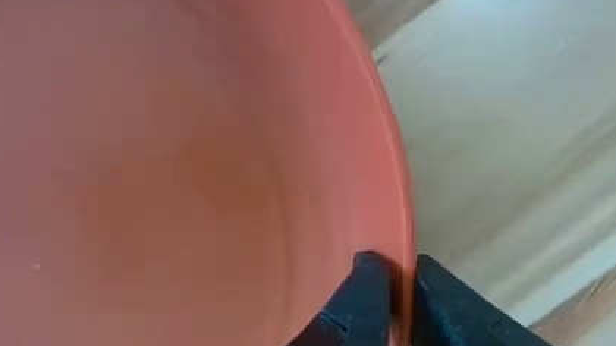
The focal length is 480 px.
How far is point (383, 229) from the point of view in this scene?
0.317ft

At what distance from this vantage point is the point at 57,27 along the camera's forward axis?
0.367ft

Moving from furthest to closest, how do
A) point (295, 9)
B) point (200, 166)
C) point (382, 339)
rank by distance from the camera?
1. point (200, 166)
2. point (295, 9)
3. point (382, 339)

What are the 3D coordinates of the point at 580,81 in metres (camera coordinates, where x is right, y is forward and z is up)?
(0.068, 0.113, 0.023)

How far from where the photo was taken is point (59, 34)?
112 mm

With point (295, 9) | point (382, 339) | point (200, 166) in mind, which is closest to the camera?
point (382, 339)

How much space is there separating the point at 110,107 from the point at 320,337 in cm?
7.9

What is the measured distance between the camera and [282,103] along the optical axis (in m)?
0.108

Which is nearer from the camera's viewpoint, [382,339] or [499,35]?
[382,339]

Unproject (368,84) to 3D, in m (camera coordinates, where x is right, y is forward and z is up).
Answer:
(0.011, 0.087, 0.016)

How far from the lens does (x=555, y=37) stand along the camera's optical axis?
11.0 cm

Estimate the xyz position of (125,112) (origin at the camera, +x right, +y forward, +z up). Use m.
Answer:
(-0.042, 0.116, 0.014)

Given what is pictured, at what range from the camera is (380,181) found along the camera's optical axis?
0.307 feet

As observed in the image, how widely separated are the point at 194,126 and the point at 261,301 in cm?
4.7

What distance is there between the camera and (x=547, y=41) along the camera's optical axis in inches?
4.35

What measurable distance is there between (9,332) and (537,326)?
14.1 centimetres

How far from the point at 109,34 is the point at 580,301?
139 millimetres

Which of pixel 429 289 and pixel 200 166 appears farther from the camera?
pixel 200 166

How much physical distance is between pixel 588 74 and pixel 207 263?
10.7cm

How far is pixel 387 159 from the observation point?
89 mm

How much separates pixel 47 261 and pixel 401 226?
0.089 m

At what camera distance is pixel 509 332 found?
0.066 m
